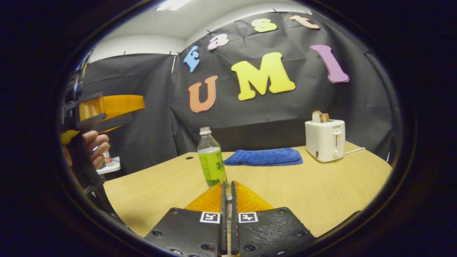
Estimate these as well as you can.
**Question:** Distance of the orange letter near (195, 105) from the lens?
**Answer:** The orange letter near (195, 105) lies at roughly 876mm from the camera.

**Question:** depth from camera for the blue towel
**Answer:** The distance between the lens and the blue towel is 428mm.

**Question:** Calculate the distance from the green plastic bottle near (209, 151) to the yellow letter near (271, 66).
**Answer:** Measured in 3D, the distance from the green plastic bottle near (209, 151) to the yellow letter near (271, 66) is 638mm.

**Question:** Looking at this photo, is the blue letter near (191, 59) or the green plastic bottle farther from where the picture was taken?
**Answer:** Of the blue letter near (191, 59) and the green plastic bottle, the more distant from the viewpoint is the blue letter.

